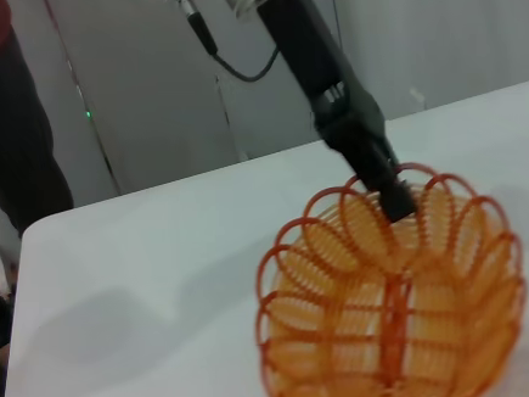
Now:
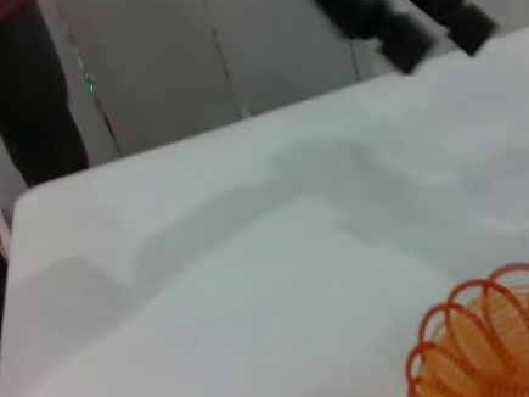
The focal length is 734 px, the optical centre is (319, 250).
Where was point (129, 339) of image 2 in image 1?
[134, 362]
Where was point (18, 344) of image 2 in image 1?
[25, 365]
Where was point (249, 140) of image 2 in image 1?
[254, 177]
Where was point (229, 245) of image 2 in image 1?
[233, 275]
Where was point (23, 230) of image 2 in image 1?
[31, 257]
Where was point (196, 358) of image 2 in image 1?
[200, 381]
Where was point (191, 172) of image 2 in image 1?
[197, 205]
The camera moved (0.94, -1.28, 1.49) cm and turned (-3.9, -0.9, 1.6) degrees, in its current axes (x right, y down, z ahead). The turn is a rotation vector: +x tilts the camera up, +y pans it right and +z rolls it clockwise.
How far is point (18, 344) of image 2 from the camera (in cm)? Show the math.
Same point in image 1: (25, 365)
Lens distortion: small
Without the rotation = (25, 365) rotated by (3.9, 0.9, -1.6) degrees = (43, 322)
Parallax in x = 43 − 18 = 25 px
Pixels from centre = 43 − 319 = -276 px
Depth = (focal length × move right − pixels from centre × move ahead) / parallax = (734 × 0.94 − (-276) × 1.49) / 25 = (689.96 − (-411.24)) / 25 = 1101.2 / 25 = 44.0 cm
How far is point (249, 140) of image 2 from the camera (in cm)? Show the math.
Same point in image 1: (254, 177)
Lens distortion: small
Without the rotation = (254, 177) rotated by (3.9, 0.9, -1.6) degrees = (262, 128)
Parallax in x = 262 − 249 = 13 px
Pixels from centre = 262 − 319 = -57 px
Depth = (focal length × move right − pixels from centre × move ahead) / parallax = (734 × 0.94 − (-57) × 1.49) / 13 = (689.96 − (-84.93)) / 13 = 774.89 / 13 = 59.6 cm
